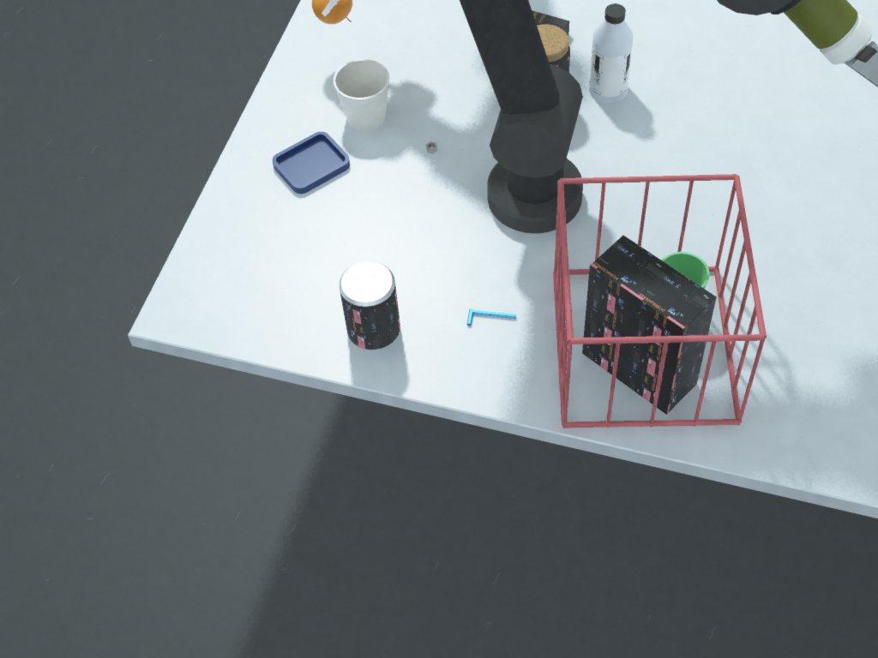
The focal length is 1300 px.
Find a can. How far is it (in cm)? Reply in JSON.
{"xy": [369, 305], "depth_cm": 167.7}
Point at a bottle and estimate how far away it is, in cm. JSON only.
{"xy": [610, 56], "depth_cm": 193.0}
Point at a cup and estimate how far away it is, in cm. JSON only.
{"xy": [363, 92], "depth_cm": 201.4}
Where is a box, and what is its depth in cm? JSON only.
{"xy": [649, 310], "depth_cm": 155.4}
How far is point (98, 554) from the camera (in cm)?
239.6
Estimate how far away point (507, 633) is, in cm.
227.5
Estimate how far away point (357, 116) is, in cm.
196.7
